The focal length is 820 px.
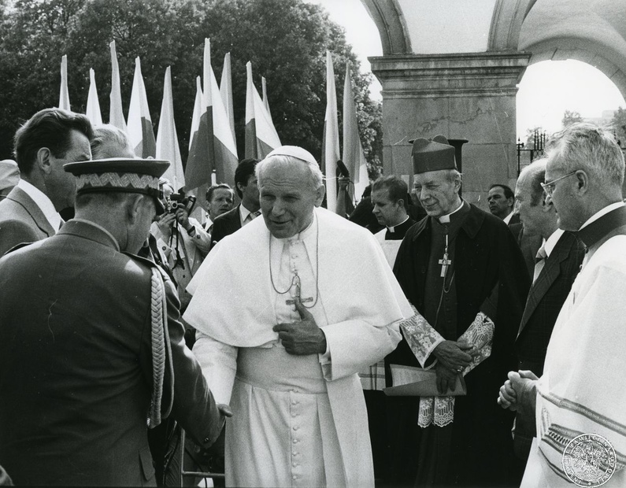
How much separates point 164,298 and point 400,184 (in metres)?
4.08

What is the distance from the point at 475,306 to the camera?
5.12m

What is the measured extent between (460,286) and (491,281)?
0.67 feet

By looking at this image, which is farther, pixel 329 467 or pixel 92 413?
pixel 329 467

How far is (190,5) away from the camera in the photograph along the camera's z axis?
36.3 m

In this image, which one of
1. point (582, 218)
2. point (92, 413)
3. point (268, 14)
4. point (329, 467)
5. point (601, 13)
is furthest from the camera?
point (268, 14)

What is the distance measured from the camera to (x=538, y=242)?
21.0ft

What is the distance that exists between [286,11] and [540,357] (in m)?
30.5

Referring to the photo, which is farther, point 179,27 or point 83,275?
point 179,27

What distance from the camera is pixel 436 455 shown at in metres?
5.05

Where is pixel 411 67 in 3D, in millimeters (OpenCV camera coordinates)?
(1155, -2075, 9648)

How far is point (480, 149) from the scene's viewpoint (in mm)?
9742

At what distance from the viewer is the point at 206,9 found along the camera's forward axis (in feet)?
118

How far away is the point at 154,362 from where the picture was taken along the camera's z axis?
8.46ft

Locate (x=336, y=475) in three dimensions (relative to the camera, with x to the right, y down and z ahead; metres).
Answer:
(0.11, 1.04, 3.71)

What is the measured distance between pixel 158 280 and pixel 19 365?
49 cm

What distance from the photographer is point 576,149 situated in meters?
3.18

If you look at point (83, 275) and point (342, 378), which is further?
point (342, 378)

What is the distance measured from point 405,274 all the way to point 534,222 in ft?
2.91

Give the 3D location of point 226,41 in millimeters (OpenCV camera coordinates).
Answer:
(-3609, -8449, 34250)

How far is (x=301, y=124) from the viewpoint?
34.7 meters

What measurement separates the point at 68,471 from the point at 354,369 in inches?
60.7

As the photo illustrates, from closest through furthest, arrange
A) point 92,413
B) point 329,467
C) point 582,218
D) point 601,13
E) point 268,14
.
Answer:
point 92,413 → point 582,218 → point 329,467 → point 601,13 → point 268,14
